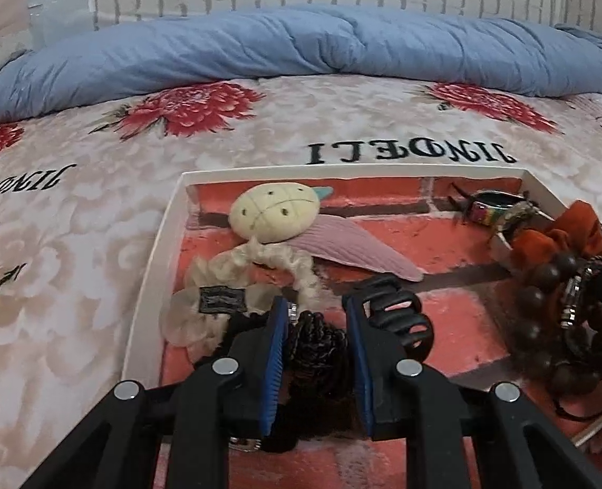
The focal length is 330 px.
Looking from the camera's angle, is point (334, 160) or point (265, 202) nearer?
point (265, 202)

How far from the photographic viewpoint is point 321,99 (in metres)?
0.475

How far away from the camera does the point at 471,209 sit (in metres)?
0.245

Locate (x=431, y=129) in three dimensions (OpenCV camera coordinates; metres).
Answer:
(0.173, -0.152, 0.391)

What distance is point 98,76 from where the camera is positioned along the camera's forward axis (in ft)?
1.695

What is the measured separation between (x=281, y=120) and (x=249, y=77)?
0.253 meters

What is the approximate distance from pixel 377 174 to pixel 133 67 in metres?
0.566

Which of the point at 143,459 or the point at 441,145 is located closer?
the point at 143,459

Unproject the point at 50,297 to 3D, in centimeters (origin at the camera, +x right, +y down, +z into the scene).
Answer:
(-18.6, 4.2, 18.6)

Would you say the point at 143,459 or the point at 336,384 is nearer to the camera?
the point at 143,459

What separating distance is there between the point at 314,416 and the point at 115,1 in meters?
1.204

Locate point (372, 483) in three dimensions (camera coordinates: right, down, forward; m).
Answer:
(0.029, 0.105, 0.111)

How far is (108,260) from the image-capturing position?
21.7 cm

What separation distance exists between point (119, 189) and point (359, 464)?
12.14 inches

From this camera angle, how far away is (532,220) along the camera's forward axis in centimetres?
19.8

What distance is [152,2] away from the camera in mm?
745

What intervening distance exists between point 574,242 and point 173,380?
257mm

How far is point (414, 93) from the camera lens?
53.7 centimetres

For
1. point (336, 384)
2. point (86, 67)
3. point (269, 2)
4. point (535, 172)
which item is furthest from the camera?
point (269, 2)

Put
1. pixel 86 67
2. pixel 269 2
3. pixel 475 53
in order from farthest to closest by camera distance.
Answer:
pixel 269 2, pixel 475 53, pixel 86 67

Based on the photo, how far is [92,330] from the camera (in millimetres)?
171

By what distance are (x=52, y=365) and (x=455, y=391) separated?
0.694ft

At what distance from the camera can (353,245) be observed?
0.657 feet
